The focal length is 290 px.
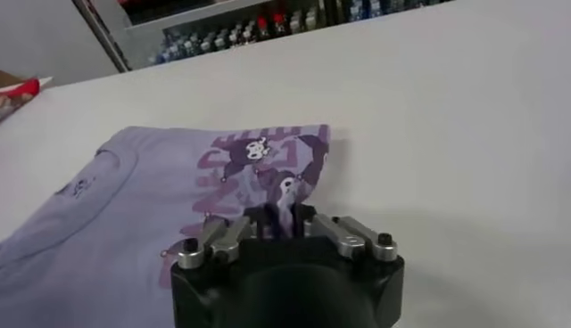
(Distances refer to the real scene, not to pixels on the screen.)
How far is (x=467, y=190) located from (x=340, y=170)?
0.093 m

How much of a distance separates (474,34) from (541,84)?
0.125 meters

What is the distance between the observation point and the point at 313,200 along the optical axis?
0.759 ft

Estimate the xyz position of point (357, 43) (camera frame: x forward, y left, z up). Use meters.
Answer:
(0.411, -0.097, 0.172)

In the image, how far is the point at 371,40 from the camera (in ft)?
1.325

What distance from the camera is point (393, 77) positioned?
32.6 cm

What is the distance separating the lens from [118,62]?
78.90 inches

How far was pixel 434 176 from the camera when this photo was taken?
219 millimetres

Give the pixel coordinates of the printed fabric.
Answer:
(268, 168)

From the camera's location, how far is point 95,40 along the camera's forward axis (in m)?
1.925

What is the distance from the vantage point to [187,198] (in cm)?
27.1

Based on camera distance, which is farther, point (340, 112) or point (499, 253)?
point (340, 112)

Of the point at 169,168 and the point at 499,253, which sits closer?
the point at 499,253

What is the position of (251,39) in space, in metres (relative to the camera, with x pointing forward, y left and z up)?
(1.280, 0.164, 0.551)

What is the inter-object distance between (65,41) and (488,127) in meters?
2.522

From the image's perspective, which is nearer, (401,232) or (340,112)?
(401,232)

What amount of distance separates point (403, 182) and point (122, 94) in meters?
0.481

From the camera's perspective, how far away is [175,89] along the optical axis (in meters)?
0.453
